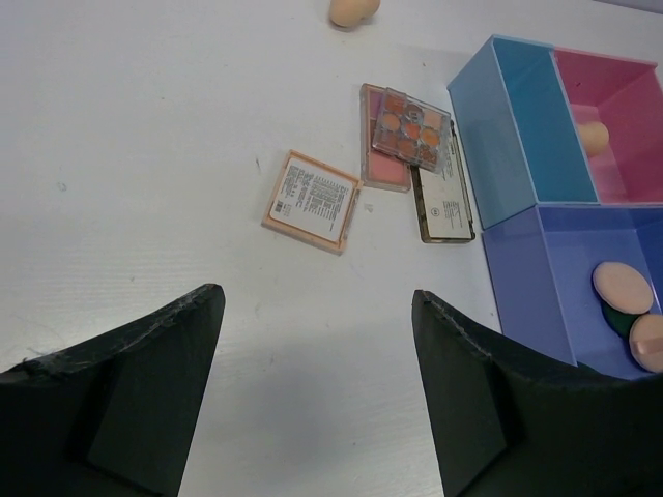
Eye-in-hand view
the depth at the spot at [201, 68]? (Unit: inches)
13.7
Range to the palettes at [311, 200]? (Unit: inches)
13.2
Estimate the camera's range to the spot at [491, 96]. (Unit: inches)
14.7
